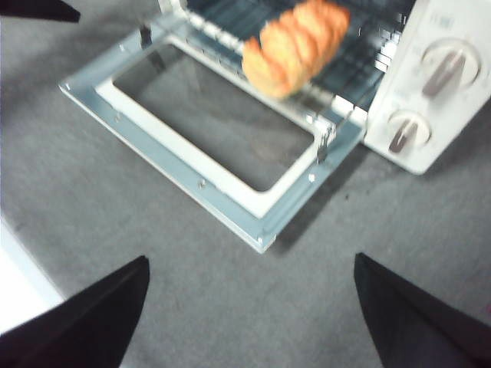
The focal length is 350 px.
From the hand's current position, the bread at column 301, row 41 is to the right.
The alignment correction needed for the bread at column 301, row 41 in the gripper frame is 4.1 cm to the right and 7.7 cm up.
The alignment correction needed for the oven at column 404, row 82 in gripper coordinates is 11.7 cm to the right and 4.8 cm up.
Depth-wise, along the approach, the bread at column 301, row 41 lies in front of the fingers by 21.1 cm.
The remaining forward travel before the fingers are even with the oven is 17.2 cm.
